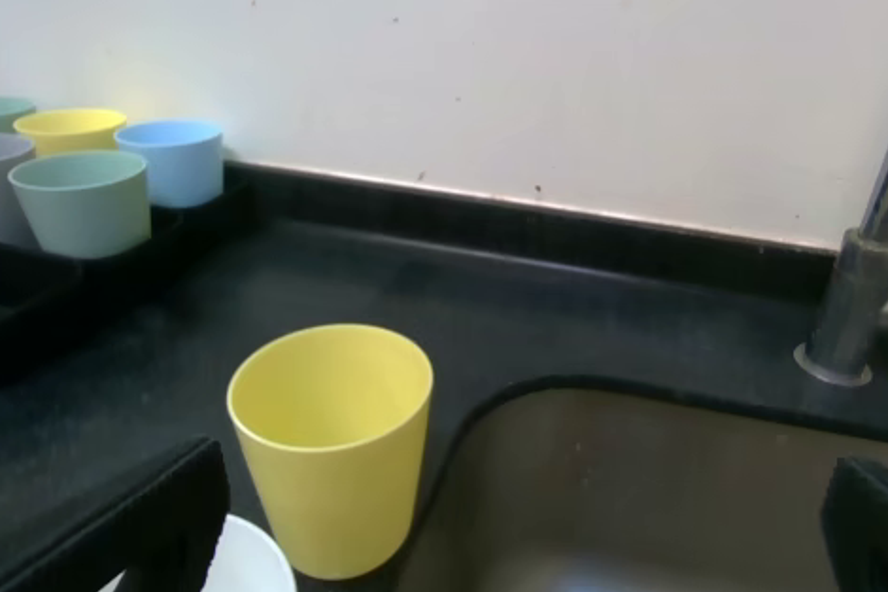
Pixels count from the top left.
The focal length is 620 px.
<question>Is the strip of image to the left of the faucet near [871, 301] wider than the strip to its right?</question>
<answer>yes</answer>
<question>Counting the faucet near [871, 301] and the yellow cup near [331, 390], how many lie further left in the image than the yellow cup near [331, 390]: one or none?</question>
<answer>none</answer>
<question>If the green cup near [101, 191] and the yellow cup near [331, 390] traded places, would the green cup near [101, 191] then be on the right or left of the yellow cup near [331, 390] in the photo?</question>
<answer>right</answer>
